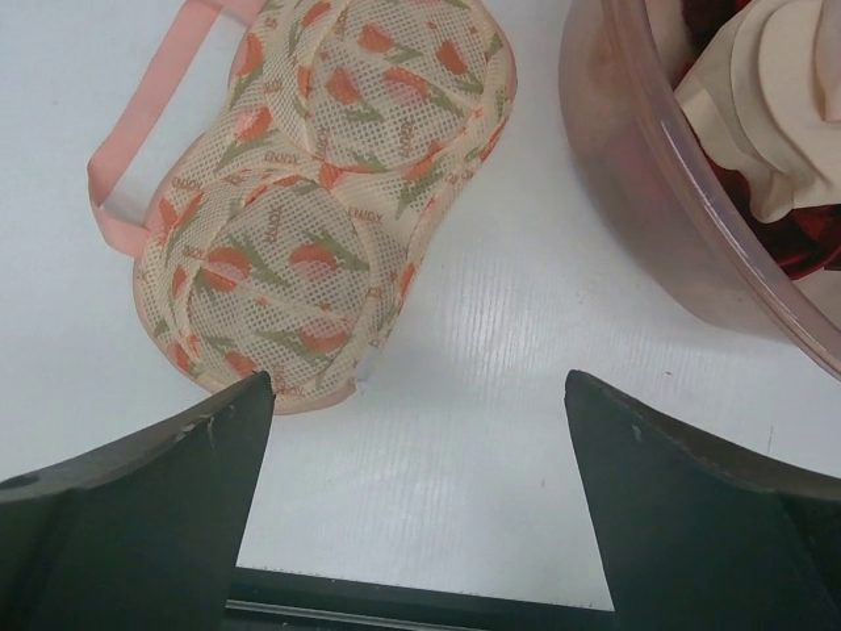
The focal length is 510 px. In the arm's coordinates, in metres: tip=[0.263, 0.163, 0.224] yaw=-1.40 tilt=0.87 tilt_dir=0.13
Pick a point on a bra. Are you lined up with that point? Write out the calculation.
Bra: at (279, 246)
Where the gripper would land if lowered vertically: (408, 341)
Error right in the picture: about -0.077 m
Error up in the picture: about 0.060 m
Picture right, in the arm's axes = (cos(yaw), sin(yaw)) = (cos(-1.40), sin(-1.40)) = (0.170, -0.985)
Picture up, in the arm's axes = (-sin(yaw), cos(yaw)) = (0.985, 0.170)
Move = error right * picture right + error up * picture up = -0.077 * (0.170, -0.985) + 0.060 * (0.985, 0.170) = (0.046, 0.086) m
Target = tip + move = (0.263, 0.163) + (0.046, 0.086) = (0.309, 0.249) m
Length of the move = sqrt(0.046^2 + 0.086^2) = 0.098 m
Lined up (within 0.02 m)? 0.098 >= 0.02, so no
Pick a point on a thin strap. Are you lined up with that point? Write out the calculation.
Thin strap: at (191, 26)
Where the gripper would land if lowered vertically: (408, 341)
Error right in the picture: about -0.146 m
Error up in the picture: about 0.216 m
Picture right, in the arm's axes = (cos(yaw), sin(yaw)) = (cos(-1.40), sin(-1.40)) = (0.170, -0.985)
Picture up, in the arm's axes = (-sin(yaw), cos(yaw)) = (0.985, 0.170)
Move = error right * picture right + error up * picture up = -0.146 * (0.170, -0.985) + 0.216 * (0.985, 0.170) = (0.188, 0.181) m
Target = tip + move = (0.263, 0.163) + (0.188, 0.181) = (0.451, 0.344) m
Length of the move = sqrt(0.188^2 + 0.181^2) = 0.261 m
Lined up (within 0.02 m)? 0.261 >= 0.02, so no
